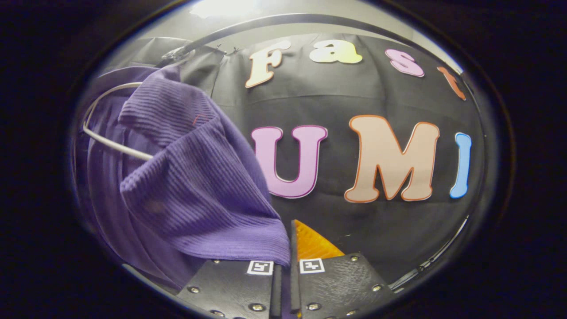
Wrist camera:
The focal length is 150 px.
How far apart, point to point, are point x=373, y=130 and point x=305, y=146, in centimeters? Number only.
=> 23
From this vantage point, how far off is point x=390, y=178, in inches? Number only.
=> 13
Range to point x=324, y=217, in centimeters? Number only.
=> 44
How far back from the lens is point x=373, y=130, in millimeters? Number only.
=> 346
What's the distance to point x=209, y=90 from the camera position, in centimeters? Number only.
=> 64
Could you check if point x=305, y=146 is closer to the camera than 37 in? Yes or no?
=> yes
